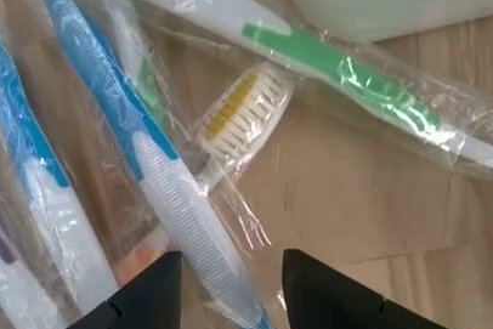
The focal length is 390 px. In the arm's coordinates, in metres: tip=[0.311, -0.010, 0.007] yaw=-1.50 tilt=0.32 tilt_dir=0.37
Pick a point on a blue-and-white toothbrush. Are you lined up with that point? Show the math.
Blue-and-white toothbrush: at (168, 197)
Going straight down, the gripper lands at: (239, 259)
Offset right in the image ≈ -0.020 m
Offset up in the image ≈ 0.018 m
Image right, in the arm's axes = (cos(yaw), sin(yaw)) = (cos(-1.50), sin(-1.50)) = (0.071, -0.997)
Image up, in the arm's axes = (-sin(yaw), cos(yaw)) = (0.997, 0.071)
Move = offset right × image right + offset up × image up = -0.020 × (0.071, -0.997) + 0.018 × (0.997, 0.071) = (0.017, 0.021) m
New position = tip + move = (0.311, -0.010) + (0.017, 0.021) = (0.328, 0.011) m
Distance to move = √(0.017² + 0.021²) = 0.027 m
Lined up (within 0.02 m)? 0.027 ≥ 0.02, so no
